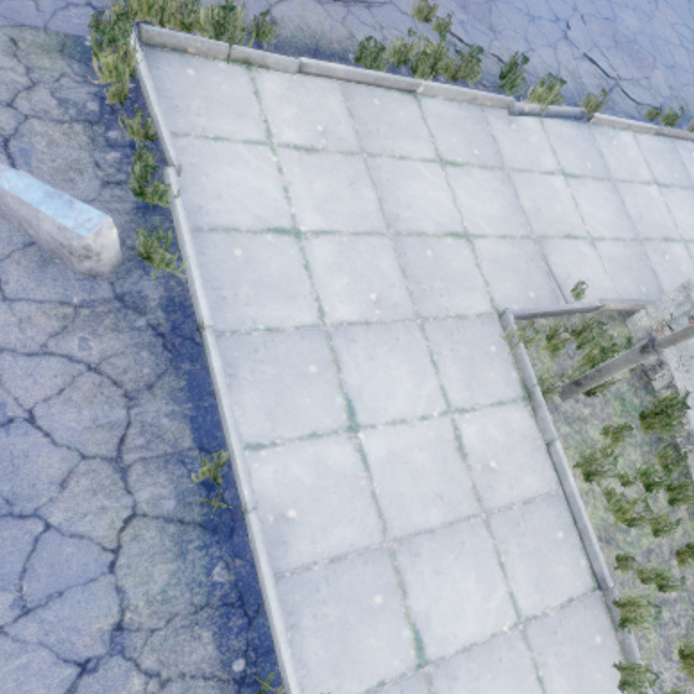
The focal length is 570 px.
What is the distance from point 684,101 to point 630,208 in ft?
12.3

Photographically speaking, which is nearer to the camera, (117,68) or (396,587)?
(396,587)

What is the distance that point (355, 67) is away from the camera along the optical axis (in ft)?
23.1

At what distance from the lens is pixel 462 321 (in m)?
5.91

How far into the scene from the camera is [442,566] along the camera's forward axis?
4.61 meters

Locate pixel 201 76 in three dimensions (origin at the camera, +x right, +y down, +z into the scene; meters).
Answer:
(-1.34, -2.56, 6.13)

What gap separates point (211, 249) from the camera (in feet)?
17.3

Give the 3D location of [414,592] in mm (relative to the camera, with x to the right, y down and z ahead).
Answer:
(550, 2012, 4432)

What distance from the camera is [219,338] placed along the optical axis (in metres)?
4.91

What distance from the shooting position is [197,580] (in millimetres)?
4002

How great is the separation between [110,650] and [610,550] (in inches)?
174

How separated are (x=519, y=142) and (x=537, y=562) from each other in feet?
17.8

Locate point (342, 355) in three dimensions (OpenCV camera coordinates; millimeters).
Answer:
(-12, 99, 5234)

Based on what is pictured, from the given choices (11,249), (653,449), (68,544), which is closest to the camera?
(68,544)

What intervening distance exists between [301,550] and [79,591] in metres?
1.45

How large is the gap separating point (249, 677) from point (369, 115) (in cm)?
573

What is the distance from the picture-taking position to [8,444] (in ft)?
13.3

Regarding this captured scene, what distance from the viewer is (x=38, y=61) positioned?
554cm

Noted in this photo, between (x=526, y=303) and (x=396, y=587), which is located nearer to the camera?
(x=396, y=587)

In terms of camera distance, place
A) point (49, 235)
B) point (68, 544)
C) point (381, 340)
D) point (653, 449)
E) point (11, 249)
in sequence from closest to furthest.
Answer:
1. point (68, 544)
2. point (49, 235)
3. point (11, 249)
4. point (381, 340)
5. point (653, 449)

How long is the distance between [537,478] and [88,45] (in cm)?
569

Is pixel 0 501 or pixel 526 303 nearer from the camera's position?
pixel 0 501

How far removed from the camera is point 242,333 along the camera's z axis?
500 centimetres
